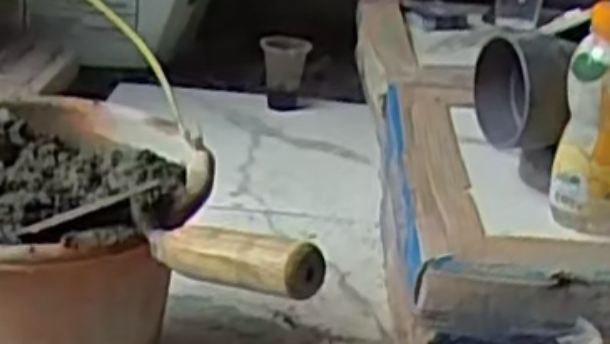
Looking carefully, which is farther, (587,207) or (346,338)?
(346,338)

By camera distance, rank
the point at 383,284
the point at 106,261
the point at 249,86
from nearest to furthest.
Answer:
the point at 106,261 → the point at 383,284 → the point at 249,86

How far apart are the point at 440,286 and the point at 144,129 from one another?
11.67 inches

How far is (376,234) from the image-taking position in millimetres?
1184

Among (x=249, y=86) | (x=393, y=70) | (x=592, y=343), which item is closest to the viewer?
(x=592, y=343)

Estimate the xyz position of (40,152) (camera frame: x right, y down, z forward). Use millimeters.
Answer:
(-214, -16, 857)

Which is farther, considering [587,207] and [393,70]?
[393,70]

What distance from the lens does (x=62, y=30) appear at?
157.1 centimetres

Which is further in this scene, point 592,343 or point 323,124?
point 323,124

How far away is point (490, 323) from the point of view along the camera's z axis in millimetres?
770

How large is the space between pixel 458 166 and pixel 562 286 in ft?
0.649

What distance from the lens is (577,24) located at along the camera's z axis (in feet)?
4.276

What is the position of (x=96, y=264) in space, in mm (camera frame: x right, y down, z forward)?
(-136, 61, 690)

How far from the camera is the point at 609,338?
76.4 centimetres

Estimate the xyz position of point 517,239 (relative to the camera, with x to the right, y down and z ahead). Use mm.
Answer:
(163, 52, 806)

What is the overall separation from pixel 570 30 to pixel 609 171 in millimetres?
523

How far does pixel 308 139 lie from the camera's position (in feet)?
4.564

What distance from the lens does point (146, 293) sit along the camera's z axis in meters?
0.739

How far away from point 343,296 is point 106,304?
1.097 ft

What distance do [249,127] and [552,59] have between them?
2.205 feet

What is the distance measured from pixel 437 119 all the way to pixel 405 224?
226 mm

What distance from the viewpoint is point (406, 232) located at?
84.2 cm

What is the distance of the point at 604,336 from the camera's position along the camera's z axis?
762 millimetres
